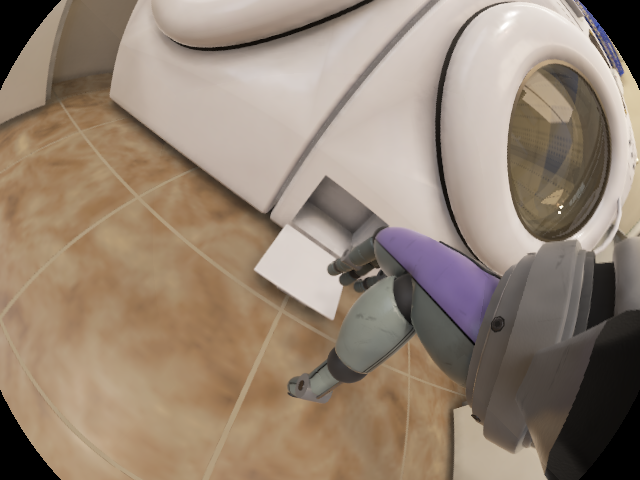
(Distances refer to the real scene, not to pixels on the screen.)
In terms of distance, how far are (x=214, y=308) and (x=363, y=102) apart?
36.0 centimetres

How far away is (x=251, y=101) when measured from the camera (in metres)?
0.287

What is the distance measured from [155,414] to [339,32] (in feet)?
1.759

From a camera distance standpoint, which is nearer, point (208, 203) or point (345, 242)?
point (208, 203)

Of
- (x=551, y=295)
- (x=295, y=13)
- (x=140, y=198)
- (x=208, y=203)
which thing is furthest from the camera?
(x=208, y=203)

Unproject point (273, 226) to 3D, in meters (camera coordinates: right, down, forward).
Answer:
(-0.099, -0.029, 0.446)

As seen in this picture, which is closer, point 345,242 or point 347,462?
point 347,462

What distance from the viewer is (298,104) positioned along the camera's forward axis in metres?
0.279

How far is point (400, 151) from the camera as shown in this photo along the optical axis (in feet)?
0.936

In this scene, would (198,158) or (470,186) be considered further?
(198,158)

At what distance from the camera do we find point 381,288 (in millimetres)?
81

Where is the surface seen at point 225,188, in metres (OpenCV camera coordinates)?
(-0.209, -0.114, 0.431)

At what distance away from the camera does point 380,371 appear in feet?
1.137

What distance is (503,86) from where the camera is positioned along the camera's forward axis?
0.151 metres

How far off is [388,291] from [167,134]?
53.4 cm

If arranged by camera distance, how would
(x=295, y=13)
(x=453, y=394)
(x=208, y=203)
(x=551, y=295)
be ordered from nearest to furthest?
(x=551, y=295) < (x=295, y=13) < (x=208, y=203) < (x=453, y=394)

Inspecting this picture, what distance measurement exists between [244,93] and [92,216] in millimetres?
323

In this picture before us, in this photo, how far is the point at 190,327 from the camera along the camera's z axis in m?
0.222

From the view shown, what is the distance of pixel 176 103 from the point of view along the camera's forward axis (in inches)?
12.12

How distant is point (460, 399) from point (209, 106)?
953 mm

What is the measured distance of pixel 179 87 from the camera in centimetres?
28.5

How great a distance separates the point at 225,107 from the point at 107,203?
0.875 feet

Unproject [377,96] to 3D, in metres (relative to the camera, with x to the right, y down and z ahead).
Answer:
(0.082, -0.205, 0.249)
